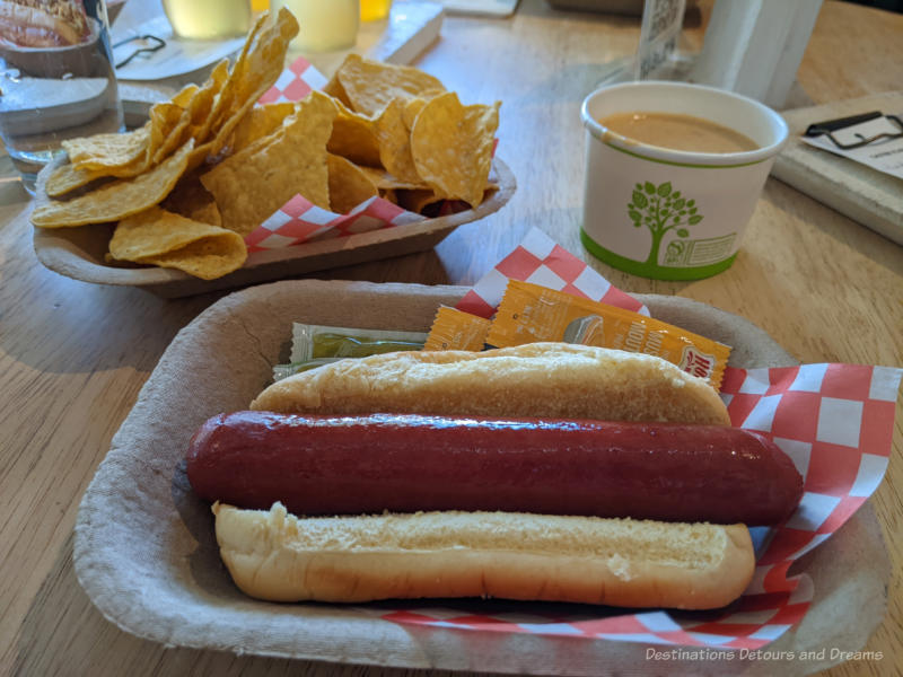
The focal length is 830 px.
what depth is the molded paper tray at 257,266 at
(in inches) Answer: 12.6 in
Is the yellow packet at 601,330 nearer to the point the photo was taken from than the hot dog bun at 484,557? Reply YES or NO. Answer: NO
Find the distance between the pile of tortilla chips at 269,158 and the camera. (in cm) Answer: 34.3 cm
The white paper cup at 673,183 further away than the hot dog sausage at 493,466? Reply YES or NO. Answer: YES
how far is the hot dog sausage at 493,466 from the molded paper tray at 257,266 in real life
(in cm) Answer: 13.2 cm
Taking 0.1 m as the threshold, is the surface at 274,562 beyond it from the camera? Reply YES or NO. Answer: YES
